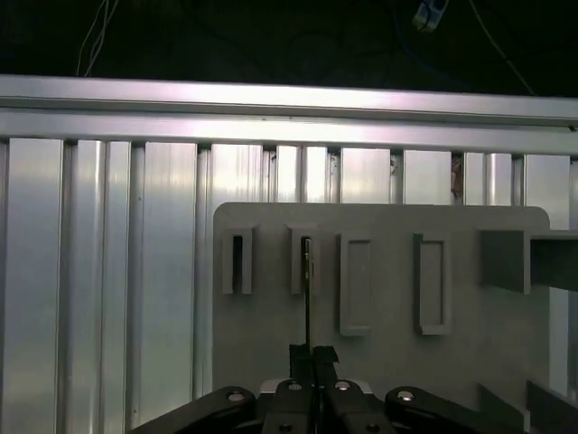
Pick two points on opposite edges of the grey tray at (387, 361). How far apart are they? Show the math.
Physical size ≈ 20.6 cm
Edges: (214, 302), (548, 308)
Size in pixels = √((548 − 214)² + (308 − 302)²) = 334 px
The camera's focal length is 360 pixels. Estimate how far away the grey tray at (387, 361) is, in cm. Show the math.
Distance from the camera = focal length × physical size / size in pixels = 360 × 20.6 / 334 = 22.2 cm
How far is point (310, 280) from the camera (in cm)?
18.1
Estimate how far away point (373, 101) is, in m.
0.22
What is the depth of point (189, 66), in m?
1.05
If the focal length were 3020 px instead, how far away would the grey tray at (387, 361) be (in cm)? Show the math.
Distance from the camera = focal length × physical size / size in pixels = 3020 × 20.6 / 334 = 186.3 cm
